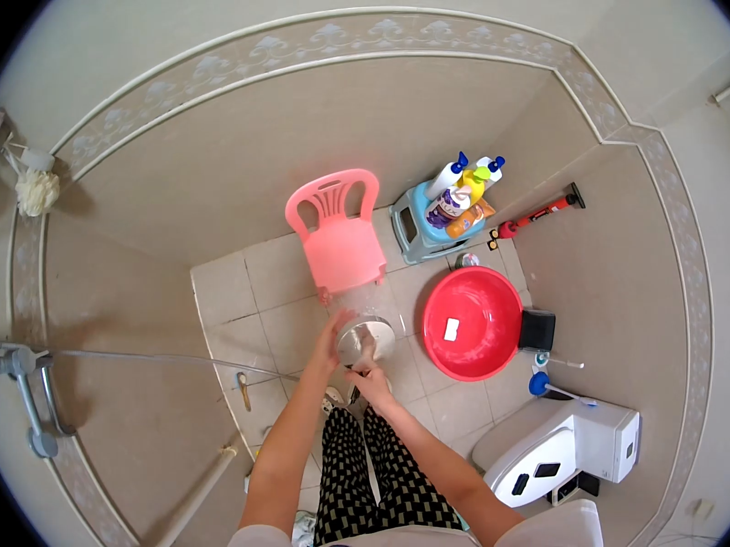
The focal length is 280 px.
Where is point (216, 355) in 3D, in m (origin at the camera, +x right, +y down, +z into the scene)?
(-0.722, 0.390, 1.186)

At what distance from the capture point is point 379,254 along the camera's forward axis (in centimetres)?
105.1

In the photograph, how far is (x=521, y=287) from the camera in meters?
1.37

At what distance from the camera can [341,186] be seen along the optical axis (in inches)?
32.88

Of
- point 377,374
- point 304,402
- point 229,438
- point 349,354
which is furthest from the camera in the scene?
point 229,438

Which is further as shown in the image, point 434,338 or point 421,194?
point 434,338

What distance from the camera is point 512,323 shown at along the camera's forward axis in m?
1.28

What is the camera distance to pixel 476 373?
1.26m

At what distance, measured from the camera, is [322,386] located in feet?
1.56

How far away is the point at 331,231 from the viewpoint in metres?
1.04

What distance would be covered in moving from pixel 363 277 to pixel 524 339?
0.86m

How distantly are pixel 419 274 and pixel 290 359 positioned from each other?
0.75 m

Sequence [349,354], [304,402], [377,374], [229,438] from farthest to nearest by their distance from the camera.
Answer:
[229,438] → [349,354] → [377,374] → [304,402]

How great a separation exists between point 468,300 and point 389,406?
3.292 ft

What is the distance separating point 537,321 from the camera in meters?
1.18

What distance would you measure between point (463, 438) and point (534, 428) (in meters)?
0.38

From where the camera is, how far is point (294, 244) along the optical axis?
132.5cm

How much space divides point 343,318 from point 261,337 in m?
0.80

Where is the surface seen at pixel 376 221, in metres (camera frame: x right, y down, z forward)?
(0.056, -0.260, 1.394)

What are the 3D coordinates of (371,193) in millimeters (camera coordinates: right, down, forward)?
(18, -261, 898)

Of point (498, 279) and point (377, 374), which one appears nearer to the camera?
point (377, 374)

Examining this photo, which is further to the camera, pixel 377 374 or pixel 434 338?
pixel 434 338

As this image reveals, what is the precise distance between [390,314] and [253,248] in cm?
73.3
